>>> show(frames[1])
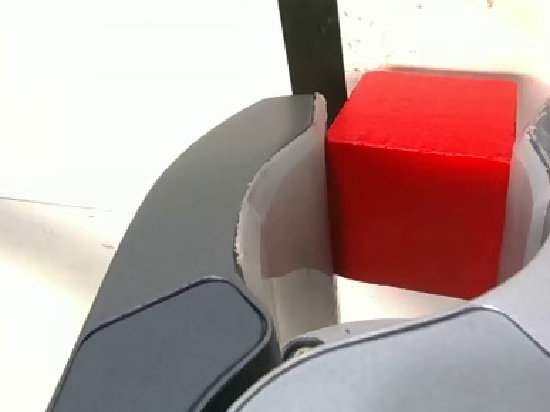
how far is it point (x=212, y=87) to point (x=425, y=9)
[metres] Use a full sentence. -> The distance of point (x=212, y=87) from point (x=425, y=9) is about 0.076 m.
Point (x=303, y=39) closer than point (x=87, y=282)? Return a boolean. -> True
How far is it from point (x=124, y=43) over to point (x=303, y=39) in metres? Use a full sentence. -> The actual distance between point (x=124, y=43) and point (x=303, y=39) is close to 0.065 m.
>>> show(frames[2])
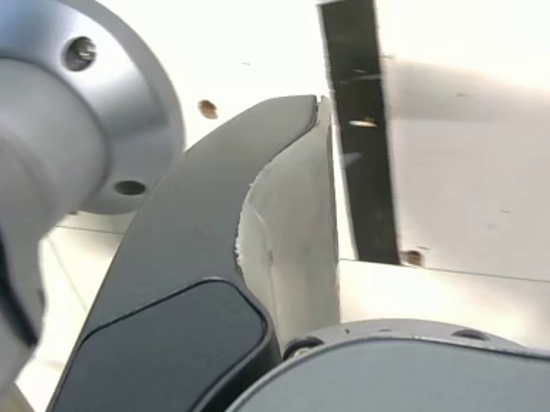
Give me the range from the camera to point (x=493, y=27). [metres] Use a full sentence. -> Seen from the camera, point (x=493, y=27) lies at a depth of 0.164 m.
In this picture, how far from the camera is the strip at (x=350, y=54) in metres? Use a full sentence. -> The strip at (x=350, y=54) has a depth from the camera of 0.188 m.
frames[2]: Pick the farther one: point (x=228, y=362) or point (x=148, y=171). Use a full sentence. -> For point (x=228, y=362) versus point (x=148, y=171), the deeper object is point (x=148, y=171).
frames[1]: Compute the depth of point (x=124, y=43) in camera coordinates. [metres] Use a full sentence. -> Measured from the camera, point (x=124, y=43) is 0.189 m away.
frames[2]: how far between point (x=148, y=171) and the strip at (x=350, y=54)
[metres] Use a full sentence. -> The real-world distance between point (x=148, y=171) and the strip at (x=350, y=54) is approximately 0.101 m.
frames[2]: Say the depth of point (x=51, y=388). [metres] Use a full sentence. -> Seen from the camera, point (x=51, y=388) lies at a depth of 0.441 m.
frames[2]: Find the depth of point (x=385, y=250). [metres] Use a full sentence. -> Relative to the camera, point (x=385, y=250) sits at a depth of 0.237 m.
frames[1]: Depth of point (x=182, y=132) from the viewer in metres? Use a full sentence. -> Seen from the camera, point (x=182, y=132) lies at a depth of 0.203 m.
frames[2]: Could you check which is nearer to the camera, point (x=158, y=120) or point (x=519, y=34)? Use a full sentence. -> Between point (x=519, y=34) and point (x=158, y=120), the nearer to the camera turns out to be point (x=519, y=34).
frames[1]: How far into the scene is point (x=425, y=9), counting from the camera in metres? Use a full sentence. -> The distance from the camera to point (x=425, y=9) is 0.144 m.
